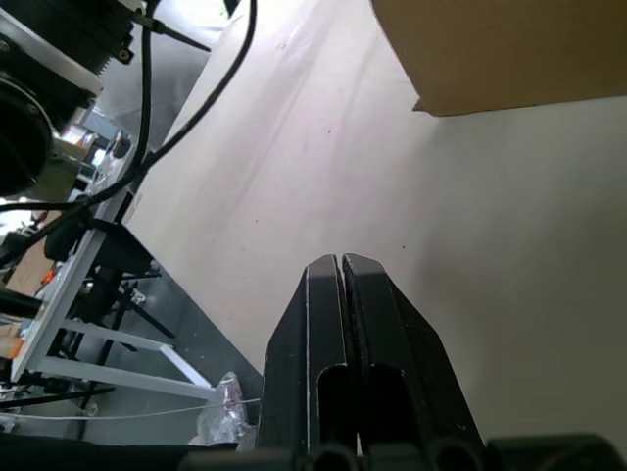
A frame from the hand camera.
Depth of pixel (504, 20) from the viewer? About 108 millimeters.
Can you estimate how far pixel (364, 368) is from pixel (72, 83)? About 216 millimeters.
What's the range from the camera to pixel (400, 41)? About 136 millimeters.
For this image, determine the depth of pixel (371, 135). About 203 millimeters.
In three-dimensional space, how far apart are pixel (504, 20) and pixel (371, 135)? About 98 millimeters.
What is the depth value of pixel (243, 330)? About 220 millimeters.
